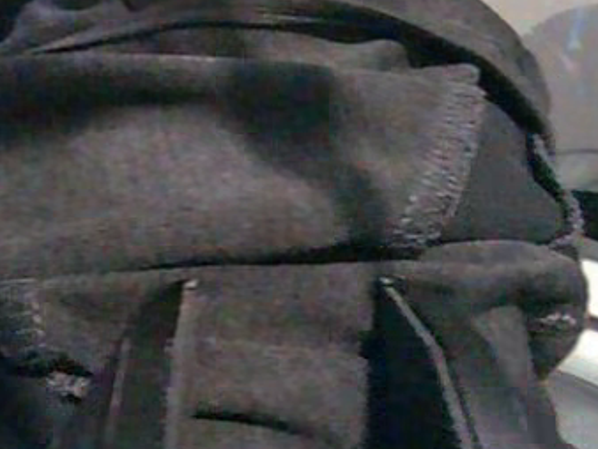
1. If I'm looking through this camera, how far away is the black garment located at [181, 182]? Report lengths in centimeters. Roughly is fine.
Roughly 11 cm from the viewpoint.
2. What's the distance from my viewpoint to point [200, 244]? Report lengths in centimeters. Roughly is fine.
Approximately 11 cm.
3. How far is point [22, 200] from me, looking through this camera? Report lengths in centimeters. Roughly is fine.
Roughly 11 cm from the viewpoint.
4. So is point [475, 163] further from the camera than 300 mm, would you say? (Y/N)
N.
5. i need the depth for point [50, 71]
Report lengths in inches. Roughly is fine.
Roughly 5 in from the viewpoint.
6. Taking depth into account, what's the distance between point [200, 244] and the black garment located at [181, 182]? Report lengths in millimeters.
Just about 11 mm.
